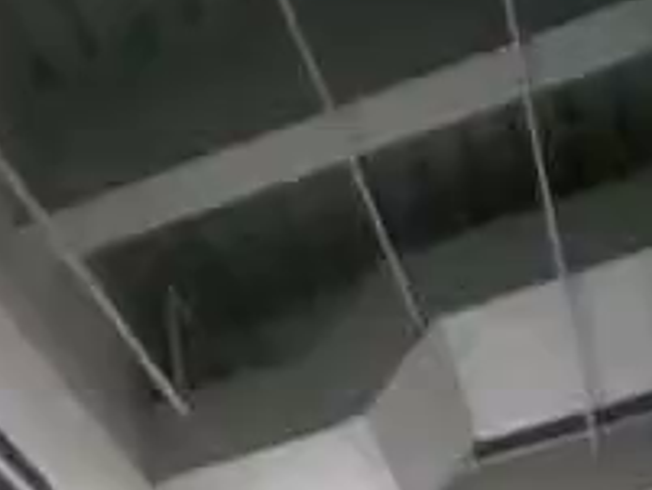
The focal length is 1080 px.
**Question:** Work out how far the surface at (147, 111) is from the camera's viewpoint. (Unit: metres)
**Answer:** It's about 1.167 metres away.

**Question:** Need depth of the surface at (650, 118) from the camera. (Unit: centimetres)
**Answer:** Roughly 131.8 centimetres from the viewpoint.

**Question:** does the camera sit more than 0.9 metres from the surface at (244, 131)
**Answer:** yes

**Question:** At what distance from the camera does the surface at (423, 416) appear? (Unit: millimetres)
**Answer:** Somewhere near 1376 millimetres.

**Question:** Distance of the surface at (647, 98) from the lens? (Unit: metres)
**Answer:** The depth is 1.290 metres.

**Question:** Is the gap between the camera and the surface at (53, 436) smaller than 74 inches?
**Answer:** yes

